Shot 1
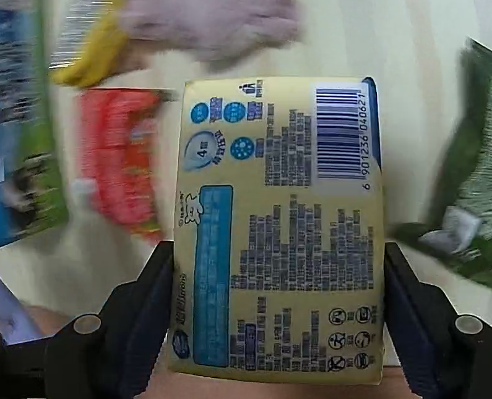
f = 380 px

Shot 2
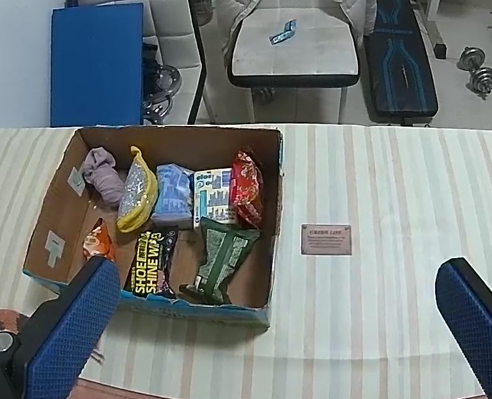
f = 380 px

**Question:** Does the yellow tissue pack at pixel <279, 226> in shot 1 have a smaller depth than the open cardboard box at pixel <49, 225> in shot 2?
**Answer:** yes

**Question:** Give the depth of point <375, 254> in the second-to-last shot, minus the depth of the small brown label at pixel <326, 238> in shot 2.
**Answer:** -44.4 cm

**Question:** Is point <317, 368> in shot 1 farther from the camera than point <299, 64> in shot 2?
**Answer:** no

